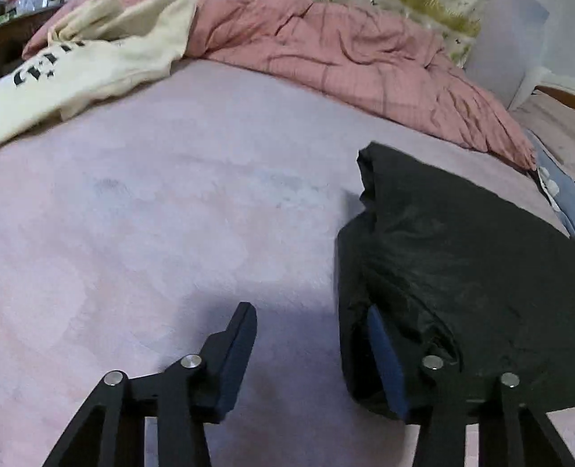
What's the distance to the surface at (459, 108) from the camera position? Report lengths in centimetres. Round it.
46 cm

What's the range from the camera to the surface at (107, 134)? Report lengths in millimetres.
238 mm

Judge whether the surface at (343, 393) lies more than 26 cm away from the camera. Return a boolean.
false

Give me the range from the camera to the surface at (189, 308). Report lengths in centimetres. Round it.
14 cm

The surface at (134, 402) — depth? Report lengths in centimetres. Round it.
6 cm

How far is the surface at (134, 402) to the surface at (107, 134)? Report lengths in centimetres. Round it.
28 cm

